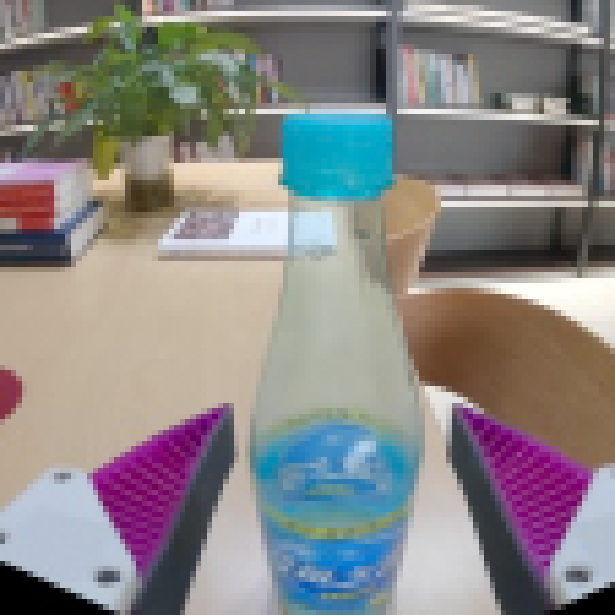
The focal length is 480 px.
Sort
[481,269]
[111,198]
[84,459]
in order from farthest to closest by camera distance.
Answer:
[481,269], [111,198], [84,459]

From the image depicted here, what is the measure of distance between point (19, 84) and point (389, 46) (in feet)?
5.721

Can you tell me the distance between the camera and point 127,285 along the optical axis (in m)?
0.549

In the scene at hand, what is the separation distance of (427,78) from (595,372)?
182.2cm

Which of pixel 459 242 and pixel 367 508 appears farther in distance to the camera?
pixel 459 242

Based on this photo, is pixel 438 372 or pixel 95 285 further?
pixel 438 372

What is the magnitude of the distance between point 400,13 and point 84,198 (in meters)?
1.582

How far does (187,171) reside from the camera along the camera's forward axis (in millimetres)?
1109

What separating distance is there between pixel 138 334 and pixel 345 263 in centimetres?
37.2

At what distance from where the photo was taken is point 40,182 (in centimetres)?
56.6

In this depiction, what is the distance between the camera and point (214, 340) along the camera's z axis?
448 mm

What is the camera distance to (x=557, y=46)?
1.960 m

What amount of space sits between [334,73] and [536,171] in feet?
4.033

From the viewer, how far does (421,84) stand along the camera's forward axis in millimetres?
1893

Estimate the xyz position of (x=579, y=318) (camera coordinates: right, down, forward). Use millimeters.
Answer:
(1196, 90, 1871)

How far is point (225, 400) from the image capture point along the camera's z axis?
37.3 cm

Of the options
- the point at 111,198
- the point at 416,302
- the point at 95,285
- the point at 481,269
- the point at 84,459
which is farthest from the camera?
the point at 481,269

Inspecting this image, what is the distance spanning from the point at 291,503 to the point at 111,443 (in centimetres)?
22.1

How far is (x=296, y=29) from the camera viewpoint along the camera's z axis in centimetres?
190.7

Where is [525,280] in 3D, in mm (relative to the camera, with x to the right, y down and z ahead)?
(1095, -109, 2231)

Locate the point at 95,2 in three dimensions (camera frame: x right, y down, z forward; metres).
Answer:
(-1.068, -1.413, 1.783)

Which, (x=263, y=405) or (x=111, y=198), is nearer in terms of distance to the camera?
(x=263, y=405)

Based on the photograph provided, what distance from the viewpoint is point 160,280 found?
567mm
